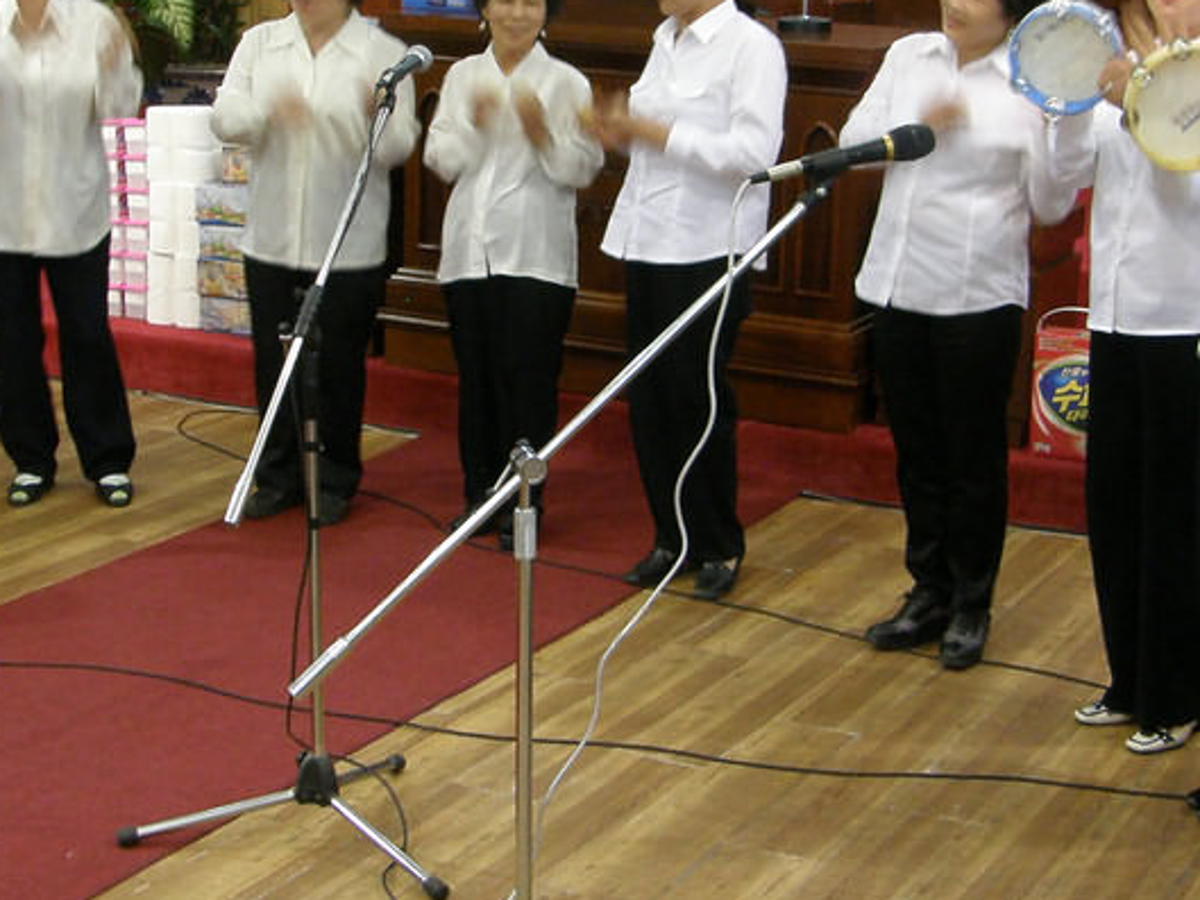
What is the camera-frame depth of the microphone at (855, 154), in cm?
285.3
